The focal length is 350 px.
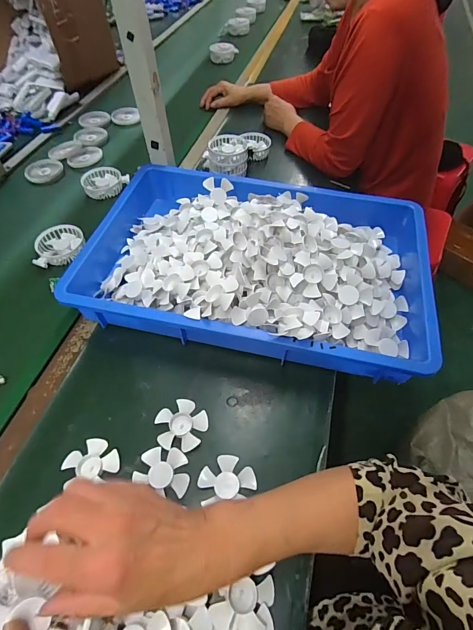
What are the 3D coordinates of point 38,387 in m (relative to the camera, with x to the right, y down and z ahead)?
(-0.299, 0.109, 0.526)

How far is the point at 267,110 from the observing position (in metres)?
0.947

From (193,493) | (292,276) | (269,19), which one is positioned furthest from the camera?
(269,19)

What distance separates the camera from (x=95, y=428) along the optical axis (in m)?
0.490

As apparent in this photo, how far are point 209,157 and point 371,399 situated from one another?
2.925 ft

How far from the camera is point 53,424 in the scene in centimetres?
48.7

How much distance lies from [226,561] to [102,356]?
383 mm

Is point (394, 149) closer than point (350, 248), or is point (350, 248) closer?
point (350, 248)

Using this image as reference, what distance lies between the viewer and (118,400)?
1.696 feet

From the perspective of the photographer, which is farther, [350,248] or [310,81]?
[310,81]

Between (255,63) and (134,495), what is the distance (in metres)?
1.380

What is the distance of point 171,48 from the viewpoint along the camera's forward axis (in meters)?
1.261

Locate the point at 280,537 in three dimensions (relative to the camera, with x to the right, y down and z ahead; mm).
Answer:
(36, 184, 288)

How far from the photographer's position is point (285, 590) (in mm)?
380

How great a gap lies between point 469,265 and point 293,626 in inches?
59.79

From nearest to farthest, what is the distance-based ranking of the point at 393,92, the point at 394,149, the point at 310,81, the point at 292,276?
1. the point at 292,276
2. the point at 393,92
3. the point at 394,149
4. the point at 310,81

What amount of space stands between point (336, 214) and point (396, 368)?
39.8cm

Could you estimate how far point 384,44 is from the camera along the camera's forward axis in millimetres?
611

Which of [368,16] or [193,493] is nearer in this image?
[193,493]

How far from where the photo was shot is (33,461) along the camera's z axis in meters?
0.456

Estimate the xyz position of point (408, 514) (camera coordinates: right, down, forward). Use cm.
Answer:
(14.5, 16.8, 29.3)

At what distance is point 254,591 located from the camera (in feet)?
1.217

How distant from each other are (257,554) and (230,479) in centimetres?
17.0
